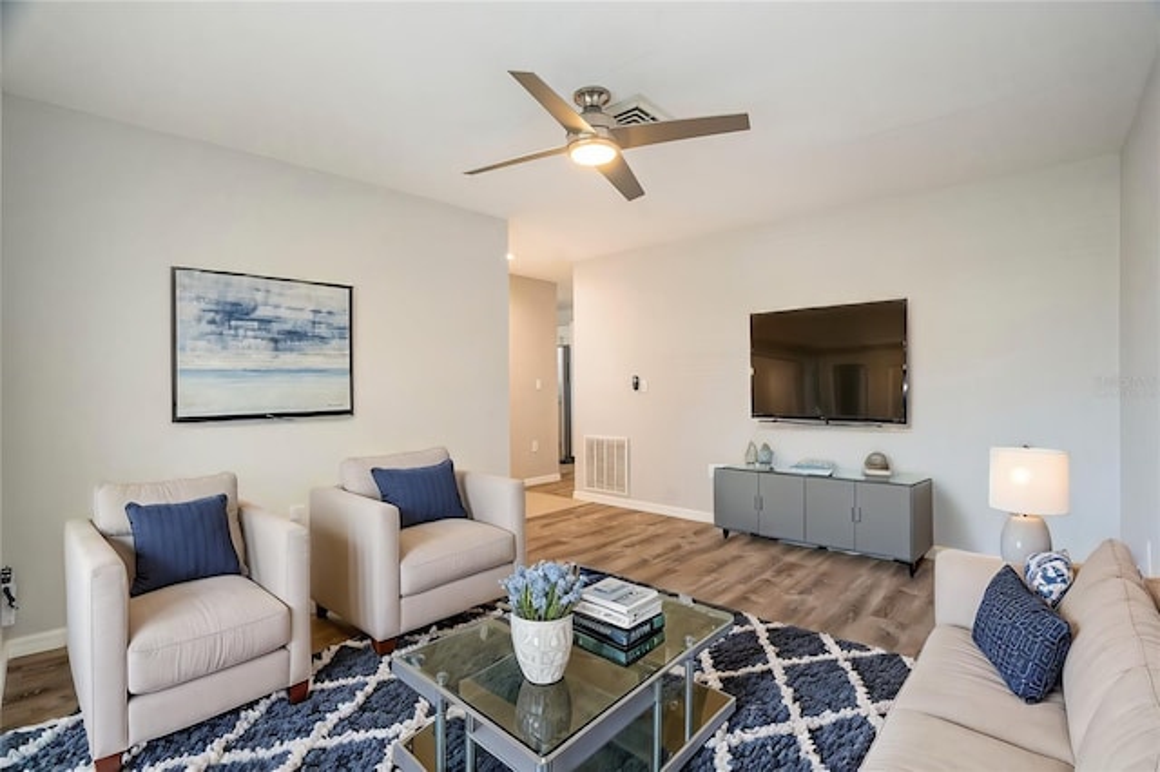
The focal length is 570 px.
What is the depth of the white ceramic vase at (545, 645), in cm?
168.9
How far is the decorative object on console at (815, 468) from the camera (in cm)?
433.6
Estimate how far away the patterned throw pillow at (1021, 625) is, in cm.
153.7
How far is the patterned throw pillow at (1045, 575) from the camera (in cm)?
178.9
